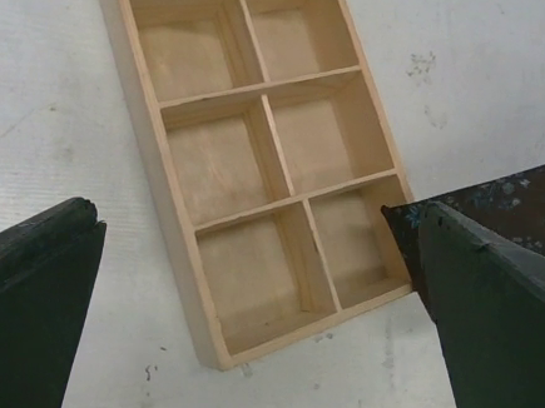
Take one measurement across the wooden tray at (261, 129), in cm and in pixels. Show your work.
Physical size ≈ 16.4 cm
Edges: (135, 129), (366, 66)
Size in the image = √((366 - 135)² + (129 - 66)²) = 239 px
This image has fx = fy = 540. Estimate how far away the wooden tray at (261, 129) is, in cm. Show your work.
Distance = focal length × physical size / size in the image = 540 × 16.4 / 239 = 37.1 cm
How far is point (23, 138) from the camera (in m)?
0.336
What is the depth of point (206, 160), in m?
0.378
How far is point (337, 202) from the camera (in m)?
0.408
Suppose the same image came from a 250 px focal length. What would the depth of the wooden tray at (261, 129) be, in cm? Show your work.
Distance = focal length × physical size / size in the image = 250 × 16.4 / 239 = 17.2 cm
